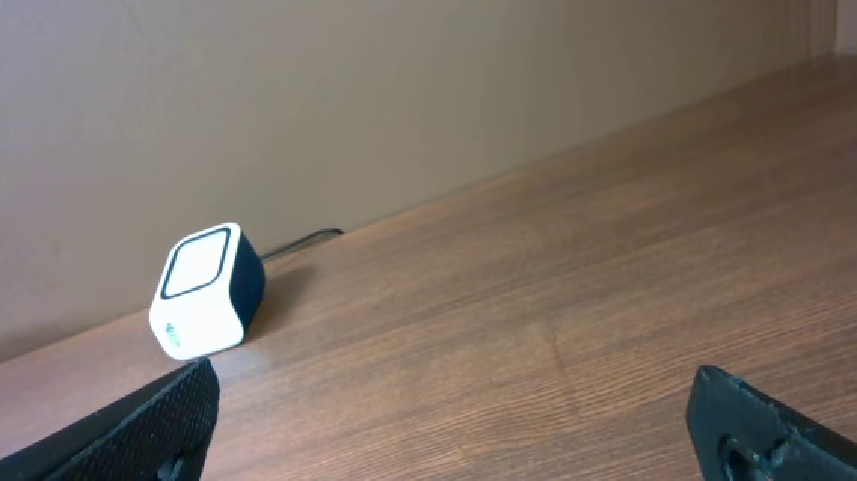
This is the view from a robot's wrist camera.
Input: How close are the fingertips to the white cube scanner, distance-wise? No need to be exact. Answer in a sentence.
Output: The gap is 444 millimetres.
